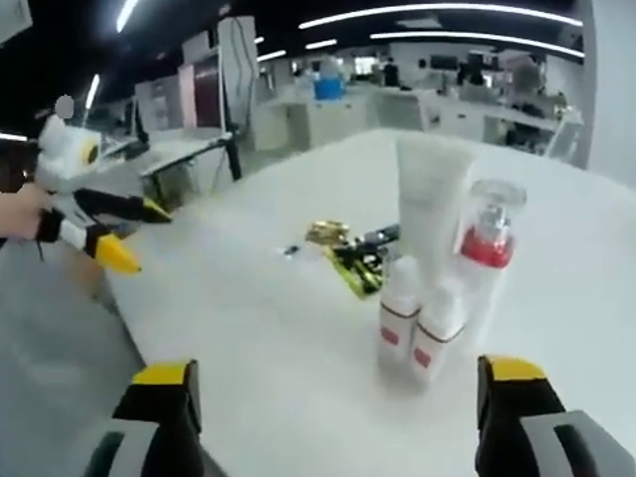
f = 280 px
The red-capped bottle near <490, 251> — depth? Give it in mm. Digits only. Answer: 164
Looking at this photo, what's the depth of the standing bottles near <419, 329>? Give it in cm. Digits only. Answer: 17.9
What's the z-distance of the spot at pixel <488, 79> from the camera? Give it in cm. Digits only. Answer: 331.7
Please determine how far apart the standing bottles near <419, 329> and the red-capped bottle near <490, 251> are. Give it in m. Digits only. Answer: 0.074
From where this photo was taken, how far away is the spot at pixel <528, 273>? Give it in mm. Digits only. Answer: 305
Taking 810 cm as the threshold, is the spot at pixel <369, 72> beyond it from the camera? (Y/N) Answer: N
